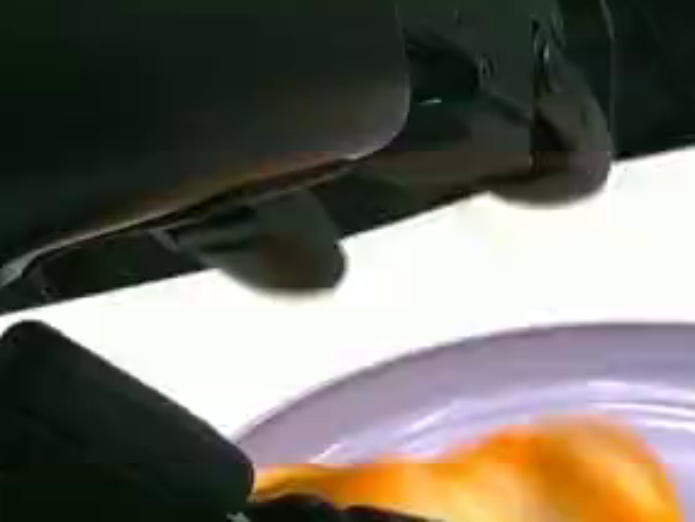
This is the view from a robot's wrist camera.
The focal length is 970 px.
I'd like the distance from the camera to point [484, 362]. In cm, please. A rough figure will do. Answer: About 28 cm
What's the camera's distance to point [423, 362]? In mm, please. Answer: About 277 mm
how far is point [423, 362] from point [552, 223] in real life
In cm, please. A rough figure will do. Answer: About 20 cm
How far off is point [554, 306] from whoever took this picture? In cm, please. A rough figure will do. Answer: About 37 cm
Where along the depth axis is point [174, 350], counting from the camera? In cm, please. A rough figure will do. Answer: About 39 cm
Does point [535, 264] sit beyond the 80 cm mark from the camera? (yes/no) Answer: No
